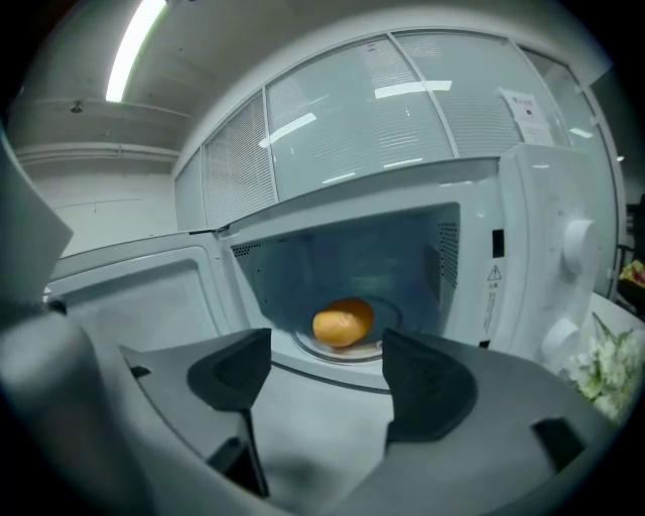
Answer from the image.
gripper opening for the food ... 8.6 centimetres.
range to the turntable plate ... 18.6 centimetres.
the food near (343, 323)–the turntable plate near (356, 352) distance ... 5.0 centimetres.
